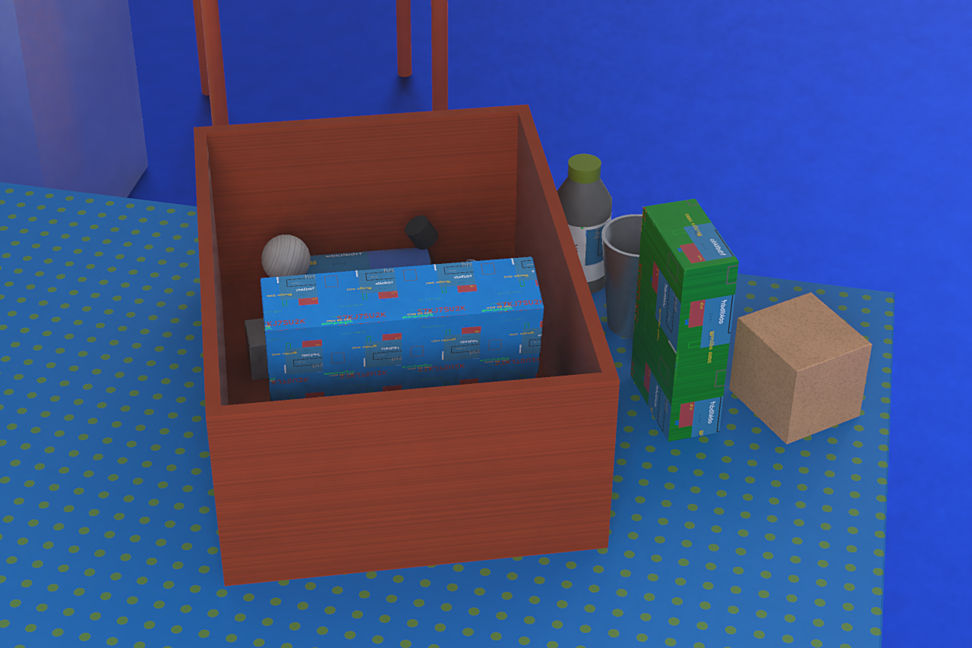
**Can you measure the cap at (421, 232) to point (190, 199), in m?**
Roughly 1.62 m.

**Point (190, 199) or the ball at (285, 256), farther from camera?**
Point (190, 199).

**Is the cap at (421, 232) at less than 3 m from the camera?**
Yep.

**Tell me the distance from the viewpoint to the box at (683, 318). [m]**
Roughly 1.45 m.

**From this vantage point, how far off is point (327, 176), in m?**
Roughly 1.64 m.

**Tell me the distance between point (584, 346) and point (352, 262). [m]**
Roughly 0.30 m.

